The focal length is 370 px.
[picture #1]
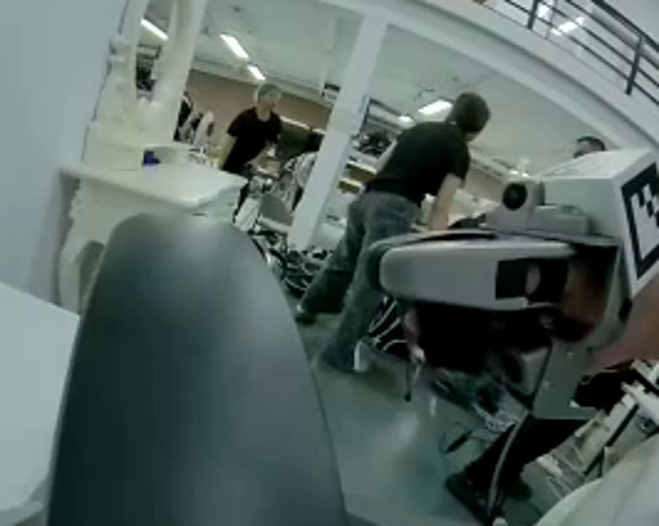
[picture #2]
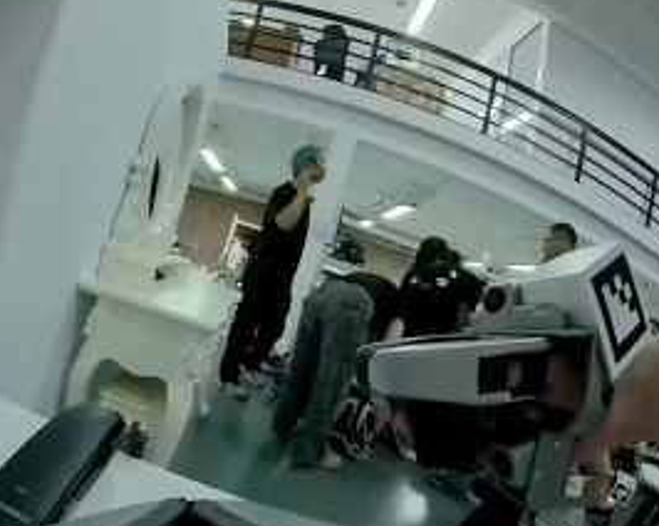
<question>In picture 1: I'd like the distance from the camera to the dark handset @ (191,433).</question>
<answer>6.3 cm</answer>
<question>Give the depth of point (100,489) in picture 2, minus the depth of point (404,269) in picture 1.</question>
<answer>5.6 cm</answer>
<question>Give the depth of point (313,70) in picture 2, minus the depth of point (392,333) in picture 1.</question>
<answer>134.8 cm</answer>
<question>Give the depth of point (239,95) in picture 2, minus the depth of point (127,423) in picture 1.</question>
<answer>319.5 cm</answer>
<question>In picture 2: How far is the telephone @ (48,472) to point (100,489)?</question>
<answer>9.2 cm</answer>
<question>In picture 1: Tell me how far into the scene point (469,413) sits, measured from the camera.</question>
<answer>225.5 cm</answer>
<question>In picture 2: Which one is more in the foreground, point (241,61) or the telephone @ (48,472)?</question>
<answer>The telephone @ (48,472)</answer>
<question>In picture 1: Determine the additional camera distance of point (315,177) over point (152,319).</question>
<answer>318.6 cm</answer>
